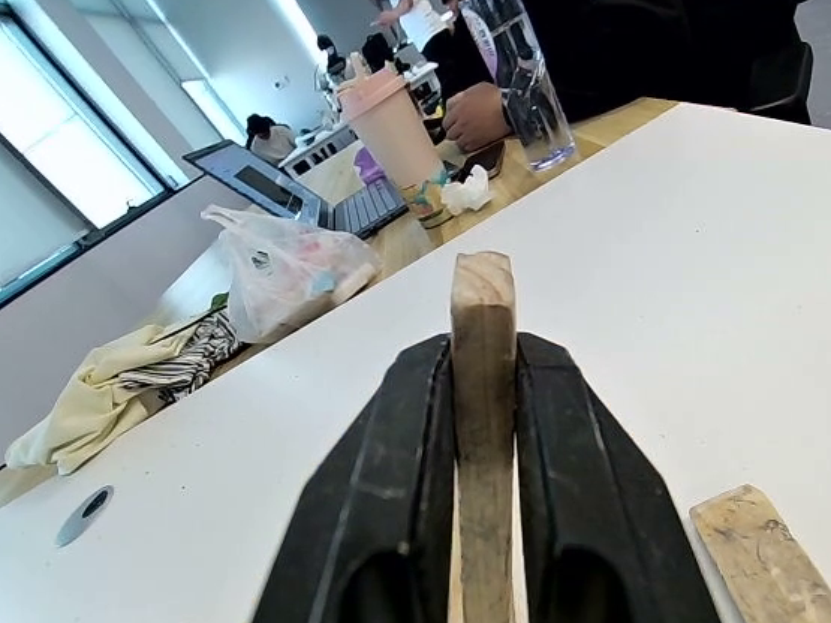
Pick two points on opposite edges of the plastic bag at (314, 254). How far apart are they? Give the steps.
Physical size ≈ 16.0 cm
Endpoints: (233, 276), (363, 241)
Size in the image = sqrt((363 - 233)^2 + (276 - 241)^2) = 135 px
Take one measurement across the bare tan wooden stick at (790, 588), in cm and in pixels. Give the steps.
Physical size ≈ 2.7 cm
Endpoints: (744, 619), (818, 570)
Size in the image = sqrt((818 - 744)^2 + (619 - 570)^2) = 89 px
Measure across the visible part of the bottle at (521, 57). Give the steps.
Physical size ≈ 5.8 cm
Endpoints: (490, 71), (540, 49)
Size in the image = sqrt((540 - 490)^2 + (71 - 49)^2) = 55 px
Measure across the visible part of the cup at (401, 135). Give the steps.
Physical size ≈ 7.3 cm
Endpoints: (374, 156), (421, 122)
Size in the image = sqrt((421 - 374)^2 + (156 - 122)^2) = 58 px
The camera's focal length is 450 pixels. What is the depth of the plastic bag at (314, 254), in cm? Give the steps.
Depth = focal length * physical size / size in the image = 450 * 16.0 / 135 = 53.3 cm
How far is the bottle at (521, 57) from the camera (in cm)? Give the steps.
Depth = focal length * physical size / size in the image = 450 * 5.8 / 55 = 47.5 cm
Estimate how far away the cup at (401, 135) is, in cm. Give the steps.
Depth = focal length * physical size / size in the image = 450 * 7.3 / 58 = 56.6 cm
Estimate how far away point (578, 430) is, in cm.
6.6
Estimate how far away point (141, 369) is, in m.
0.562
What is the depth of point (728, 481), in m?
0.172
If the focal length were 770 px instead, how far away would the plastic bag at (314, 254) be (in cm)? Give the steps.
Depth = focal length * physical size / size in the image = 770 * 16.0 / 135 = 91.3 cm
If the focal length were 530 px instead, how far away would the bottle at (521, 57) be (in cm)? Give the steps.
Depth = focal length * physical size / size in the image = 530 * 5.8 / 55 = 55.9 cm
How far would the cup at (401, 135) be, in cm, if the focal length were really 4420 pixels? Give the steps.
Depth = focal length * physical size / size in the image = 4420 * 7.3 / 58 = 556.3 cm
